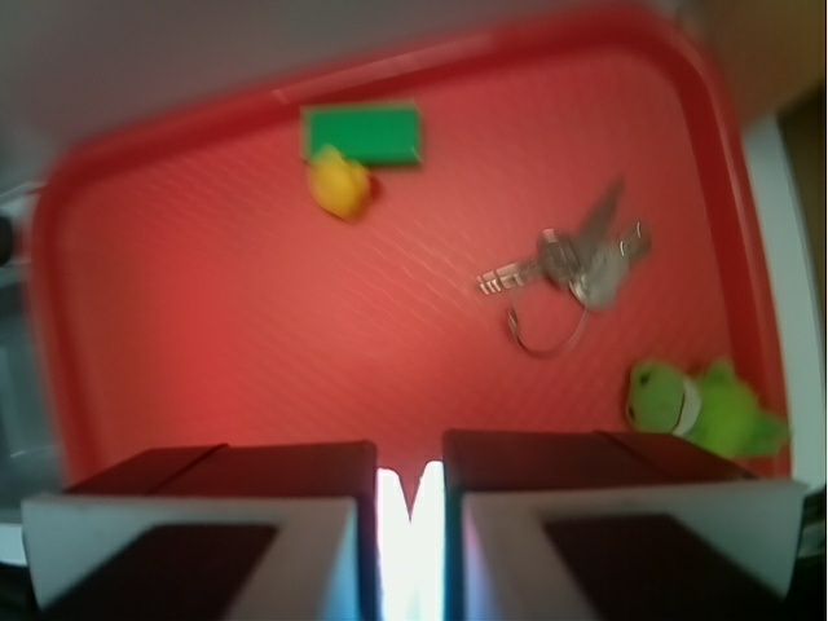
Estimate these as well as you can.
**How wide must the gripper open to fit around the yellow duck? Answer in a sentence.**
I'd put it at 3.5 centimetres.

**Planning a pinch grasp on the green block: how wide is it? Tell me briefly.**
About 3.2 centimetres across.

**Which is nearer to us in this shot, the red tray or the yellow duck? Tell me briefly.**
Looks like the yellow duck.

**What's the camera's distance to the green plush toy? Answer in a sentence.**
The camera is 19.3 centimetres from the green plush toy.

**Okay, and how long is the green block? Tell me briefly.**
6.2 centimetres end to end.

